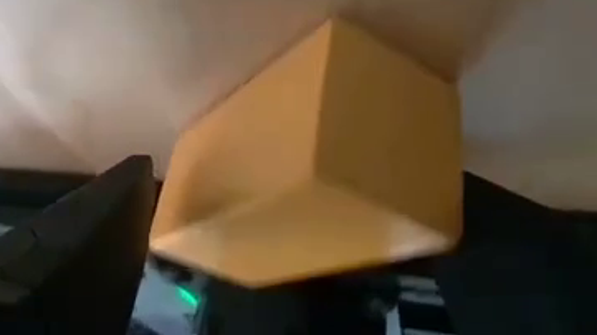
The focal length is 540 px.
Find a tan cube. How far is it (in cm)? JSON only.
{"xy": [315, 187], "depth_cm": 7.5}
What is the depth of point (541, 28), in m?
0.080
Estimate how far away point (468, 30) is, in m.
0.083
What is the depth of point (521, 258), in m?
0.071
